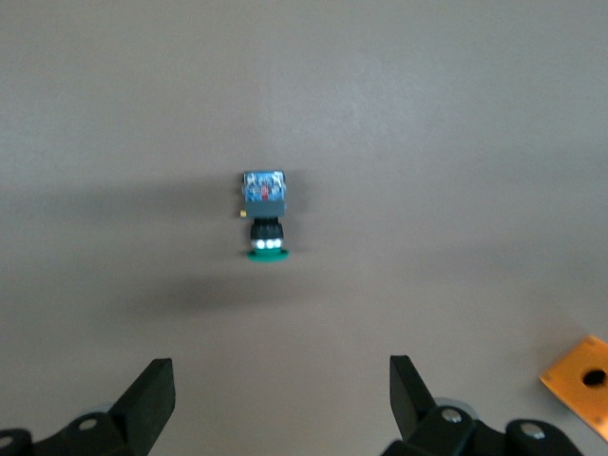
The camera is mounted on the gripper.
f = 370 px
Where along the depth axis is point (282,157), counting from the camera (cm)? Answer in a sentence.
The estimated depth of point (282,157) from the camera is 32.6 centimetres.
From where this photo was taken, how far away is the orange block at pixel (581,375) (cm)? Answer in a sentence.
The orange block at pixel (581,375) appears at a camera distance of 35.8 centimetres.
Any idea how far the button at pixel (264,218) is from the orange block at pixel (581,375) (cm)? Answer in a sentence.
The button at pixel (264,218) and the orange block at pixel (581,375) sit about 34.6 centimetres from each other.
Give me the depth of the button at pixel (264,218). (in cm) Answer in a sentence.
From where the picture was taken, the button at pixel (264,218) is about 31.4 centimetres away.
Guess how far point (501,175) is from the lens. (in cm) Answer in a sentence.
The distance between the lens and point (501,175) is 34.0 centimetres.
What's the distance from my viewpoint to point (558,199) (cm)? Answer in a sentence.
From the lens, point (558,199) is about 34.9 centimetres away.
